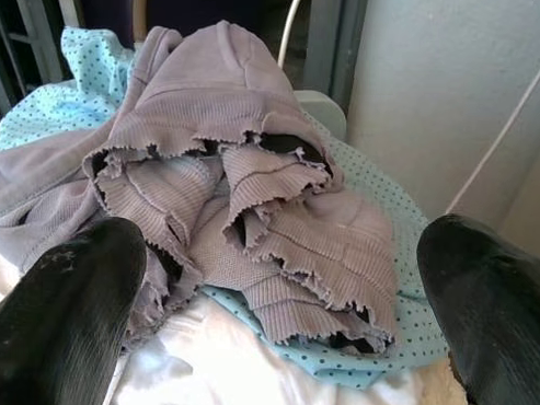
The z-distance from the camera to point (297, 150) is 23.6 cm.
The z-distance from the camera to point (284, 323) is 19.6 cm.
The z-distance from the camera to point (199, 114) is 24.0 cm.
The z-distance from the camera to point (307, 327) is 19.3 cm.
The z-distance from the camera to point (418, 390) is 21.6 cm.
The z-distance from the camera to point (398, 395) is 20.8 cm.
